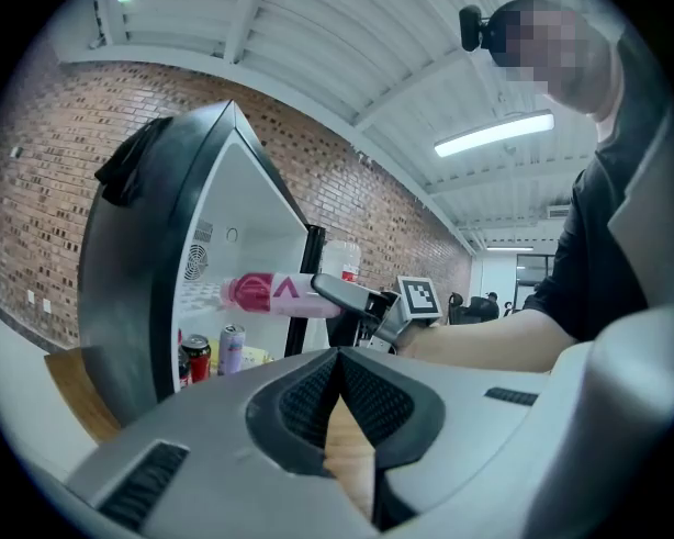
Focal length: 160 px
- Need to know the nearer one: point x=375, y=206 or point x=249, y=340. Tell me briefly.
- From the camera's viewpoint, the closer of point x=375, y=206 and point x=249, y=340 is point x=249, y=340.
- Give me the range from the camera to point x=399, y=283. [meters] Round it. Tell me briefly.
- The depth of point x=399, y=283 is 0.2 meters.
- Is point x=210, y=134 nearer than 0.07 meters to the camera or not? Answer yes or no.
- No.
